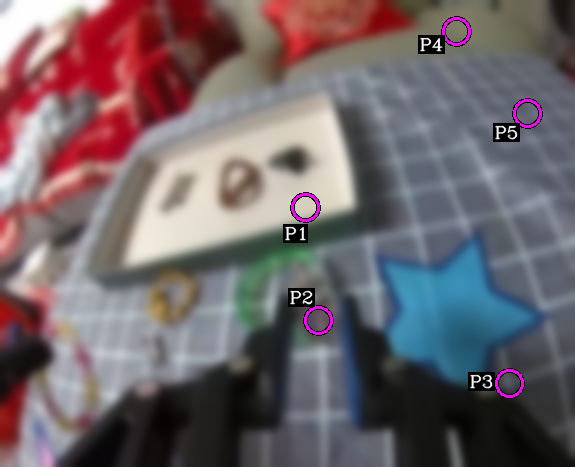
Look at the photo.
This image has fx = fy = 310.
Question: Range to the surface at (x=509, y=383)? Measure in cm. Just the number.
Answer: 13.5

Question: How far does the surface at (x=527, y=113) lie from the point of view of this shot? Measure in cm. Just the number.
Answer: 25.5

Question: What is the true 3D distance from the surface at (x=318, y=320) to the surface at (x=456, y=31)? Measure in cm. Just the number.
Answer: 85.8

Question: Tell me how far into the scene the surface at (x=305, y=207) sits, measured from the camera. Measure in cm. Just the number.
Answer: 27.7

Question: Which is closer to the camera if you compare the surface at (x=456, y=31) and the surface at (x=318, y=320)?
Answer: surface at (x=318, y=320)

